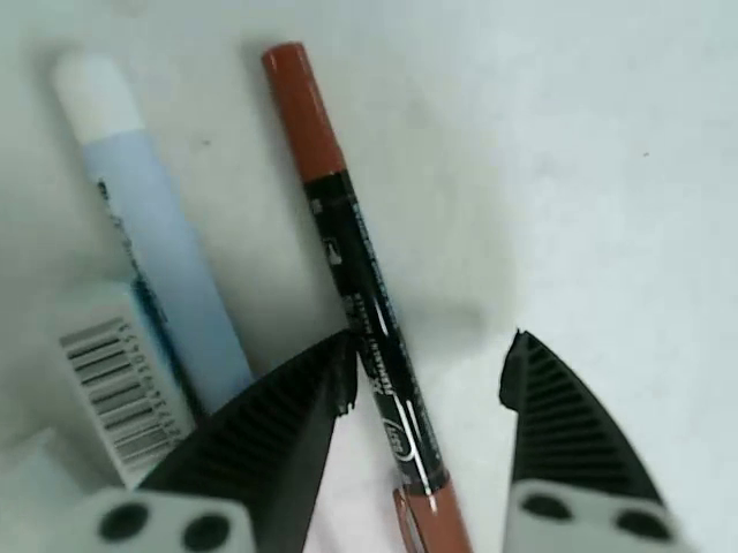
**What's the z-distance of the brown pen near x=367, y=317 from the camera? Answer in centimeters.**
The camera is 13.7 cm from the brown pen near x=367, y=317.

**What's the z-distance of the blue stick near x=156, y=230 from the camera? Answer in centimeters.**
The camera is 11.8 cm from the blue stick near x=156, y=230.

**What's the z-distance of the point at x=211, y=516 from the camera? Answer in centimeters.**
The camera is 7.4 cm from the point at x=211, y=516.

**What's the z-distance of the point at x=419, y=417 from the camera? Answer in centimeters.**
The camera is 14.5 cm from the point at x=419, y=417.

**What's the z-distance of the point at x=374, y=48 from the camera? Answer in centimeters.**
The camera is 12.8 cm from the point at x=374, y=48.

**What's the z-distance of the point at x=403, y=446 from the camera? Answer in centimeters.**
The camera is 14.6 cm from the point at x=403, y=446.

